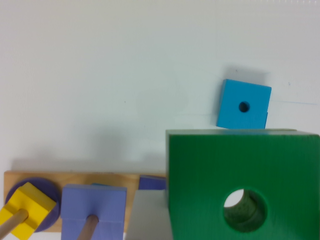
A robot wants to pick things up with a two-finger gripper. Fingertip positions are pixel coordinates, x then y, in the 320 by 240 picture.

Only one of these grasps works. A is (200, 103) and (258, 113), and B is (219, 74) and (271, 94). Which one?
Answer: B

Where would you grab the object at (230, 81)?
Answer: [[211, 102], [269, 111]]

